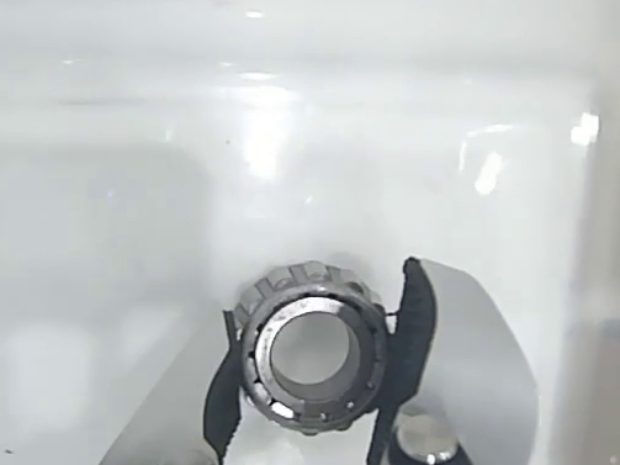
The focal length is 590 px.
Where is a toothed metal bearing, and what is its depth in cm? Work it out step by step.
Position in the image: (312, 329)
Endpoints: (302, 263), (326, 430)
Apparent size = √((326 − 302)² + (430 − 263)²) = 169 px
Real size ≈ 3.6 cm
Depth = focal length × real size ÷ apparent size = 590 × 3.6 ÷ 169 = 12.6 cm
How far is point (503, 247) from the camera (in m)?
0.146
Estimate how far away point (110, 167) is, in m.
0.132
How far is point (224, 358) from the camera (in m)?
0.112
